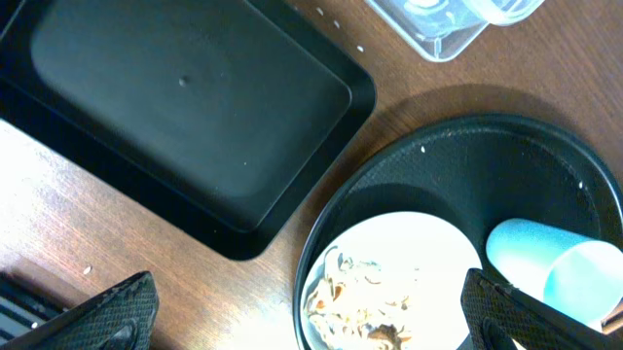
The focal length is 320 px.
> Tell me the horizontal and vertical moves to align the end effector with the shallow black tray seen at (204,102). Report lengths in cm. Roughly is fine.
Left 9 cm, up 1 cm
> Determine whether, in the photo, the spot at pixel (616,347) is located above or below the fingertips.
Below
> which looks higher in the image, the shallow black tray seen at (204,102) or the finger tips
The shallow black tray seen at (204,102)
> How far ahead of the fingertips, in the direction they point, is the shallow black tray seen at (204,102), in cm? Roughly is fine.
Around 20 cm
